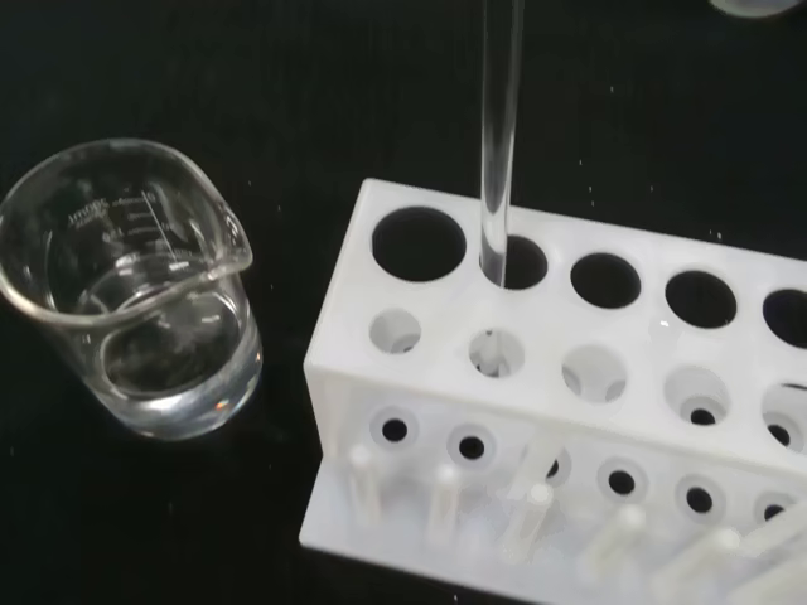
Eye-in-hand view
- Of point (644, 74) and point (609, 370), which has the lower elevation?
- Point (644, 74)
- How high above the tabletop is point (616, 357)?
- 8.8 centimeters
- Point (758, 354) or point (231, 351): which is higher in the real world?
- Point (758, 354)
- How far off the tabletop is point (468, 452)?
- 0.0 centimeters
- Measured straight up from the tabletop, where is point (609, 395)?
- 8.2 centimeters
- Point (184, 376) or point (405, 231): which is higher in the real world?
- Point (405, 231)
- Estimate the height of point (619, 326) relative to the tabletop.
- 8.8 centimeters
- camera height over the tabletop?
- 28.8 centimeters
